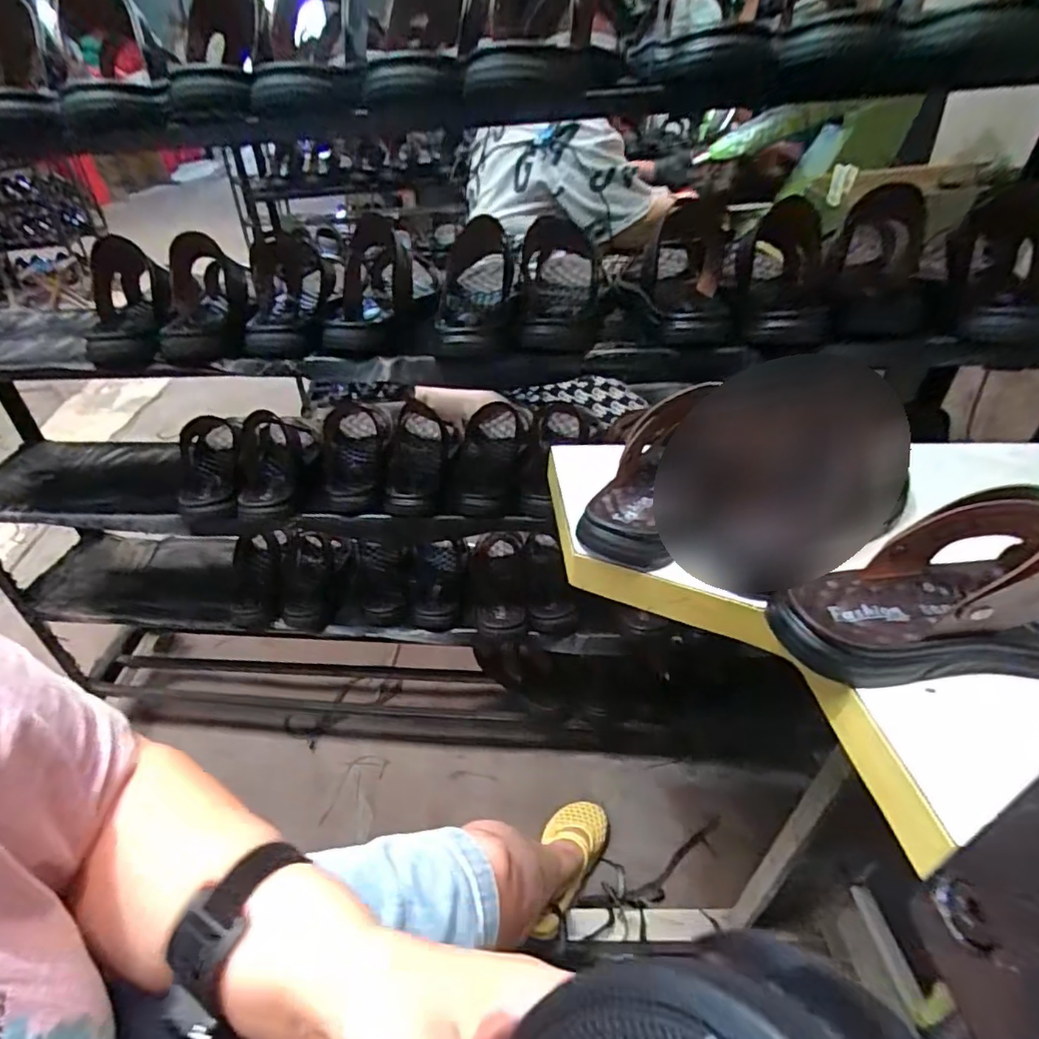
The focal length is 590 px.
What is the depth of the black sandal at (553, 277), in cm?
72.2
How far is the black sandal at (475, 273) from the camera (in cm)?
71.8
